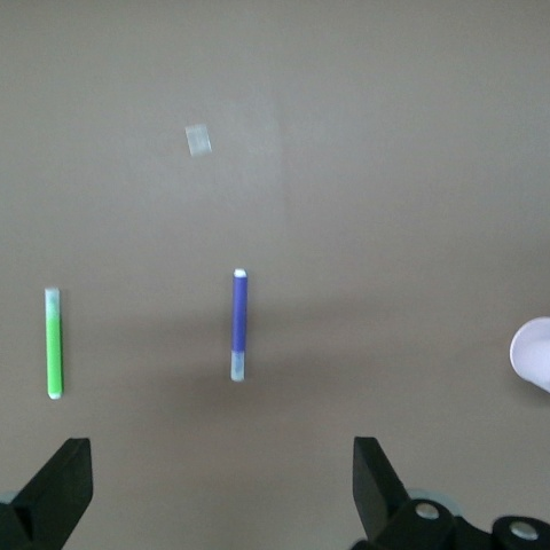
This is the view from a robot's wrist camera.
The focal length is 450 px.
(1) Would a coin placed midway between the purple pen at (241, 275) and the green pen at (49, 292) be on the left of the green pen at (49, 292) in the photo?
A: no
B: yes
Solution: A
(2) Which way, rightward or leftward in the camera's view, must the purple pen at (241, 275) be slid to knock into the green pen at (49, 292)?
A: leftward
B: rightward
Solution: A
